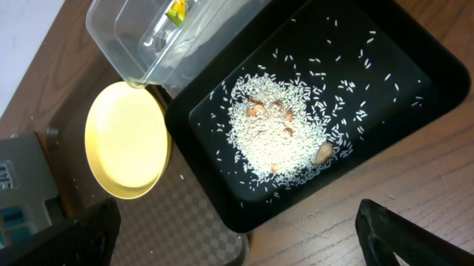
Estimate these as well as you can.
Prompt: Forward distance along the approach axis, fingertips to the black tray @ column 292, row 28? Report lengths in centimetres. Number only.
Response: 23.8

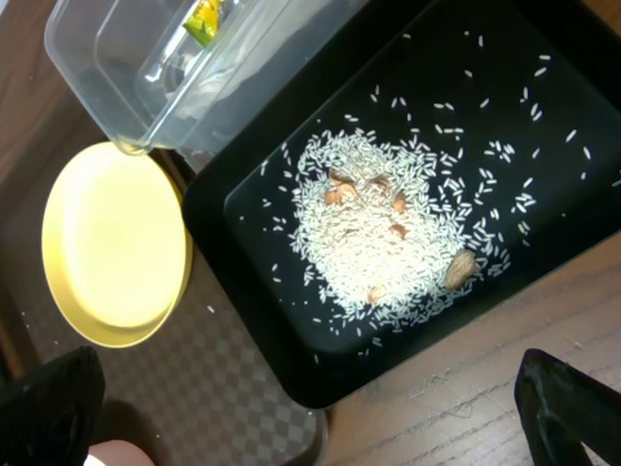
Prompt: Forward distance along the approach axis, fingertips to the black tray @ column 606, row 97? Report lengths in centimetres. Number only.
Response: 17.4

